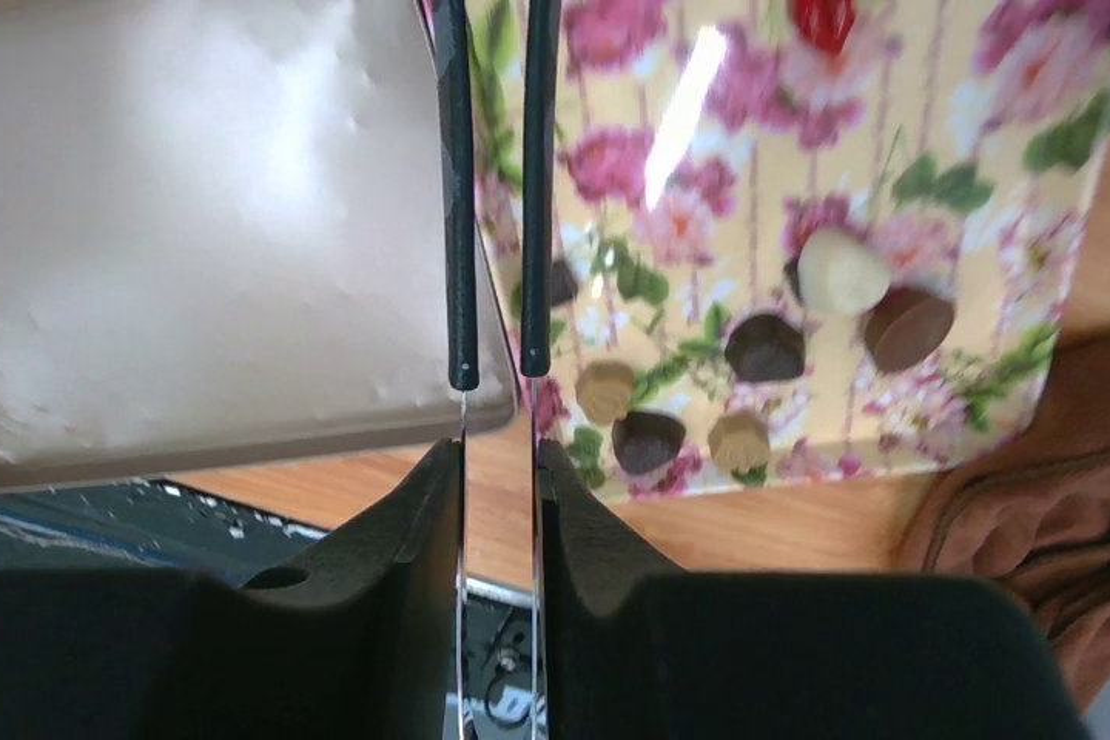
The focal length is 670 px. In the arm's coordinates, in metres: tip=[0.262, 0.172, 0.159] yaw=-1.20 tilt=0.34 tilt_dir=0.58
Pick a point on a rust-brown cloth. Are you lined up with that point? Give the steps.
Rust-brown cloth: at (1103, 532)
Spot straight below the gripper: (538, 242)
Error right in the picture ~ 0.277 m
Error up in the picture ~ -0.139 m
Picture right, in the arm's axes = (cos(yaw), sin(yaw)) = (cos(-1.20), sin(-1.20)) = (0.362, -0.932)
Picture up, in the arm's axes = (-sin(yaw), cos(yaw)) = (0.932, 0.362)
Move = error right * picture right + error up * picture up = 0.277 * (0.362, -0.932) + (-0.139) * (0.932, 0.362) = (-0.029, -0.308) m
Target = tip + move = (0.262, 0.172) + (-0.029, -0.308) = (0.233, -0.136) m
Length of the move = sqrt((-0.029)**2 + (-0.308)**2) = 0.309 m
Lined up (within 0.02 m)? 0.309 >= 0.02, so no
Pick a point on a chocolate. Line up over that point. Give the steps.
Chocolate: at (766, 346)
Spot straight below the gripper: (538, 242)
Error right in the picture ~ 0.093 m
Error up in the picture ~ -0.036 m
Picture right, in the arm's axes = (cos(yaw), sin(yaw)) = (cos(-1.20), sin(-1.20)) = (0.362, -0.932)
Picture up, in the arm's axes = (-sin(yaw), cos(yaw)) = (0.932, 0.362)
Move = error right * picture right + error up * picture up = 0.093 * (0.362, -0.932) + (-0.036) * (0.932, 0.362) = (0.000, -0.100) m
Target = tip + move = (0.262, 0.172) + (0.000, -0.100) = (0.262, 0.072) m
Length of the move = sqrt(0.000**2 + (-0.100)**2) = 0.100 m
Lined up already (within 0.02 m)? 0.100 >= 0.02, so no
